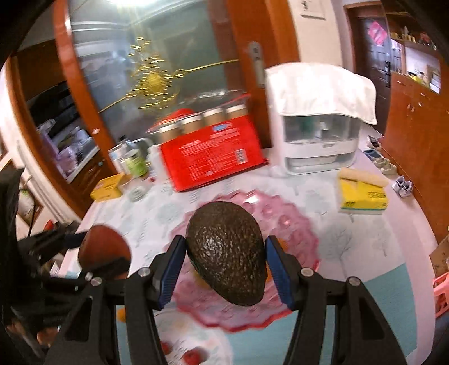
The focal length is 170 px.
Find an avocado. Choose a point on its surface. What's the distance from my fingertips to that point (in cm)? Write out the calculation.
Where the fingertips would meet: pixel (226, 240), depth ≈ 12.9 cm
Avocado: pixel (225, 241), depth ≈ 10.6 cm
Ahead = object depth - fingertip depth = 10.6 - 12.9 = -2.3 cm
Right of the fingertips ≈ -0.1 cm
Down from the fingertips ≈ -0.6 cm
Distance = √(ahead² + right² + down²) = √((-2.3)² + (-0.1)² + (-0.6)²) = 2.4 cm
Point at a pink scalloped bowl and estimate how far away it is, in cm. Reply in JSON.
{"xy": [278, 217], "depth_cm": 33.3}
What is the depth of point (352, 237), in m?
0.290
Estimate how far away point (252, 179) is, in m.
0.493
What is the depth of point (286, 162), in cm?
43.8
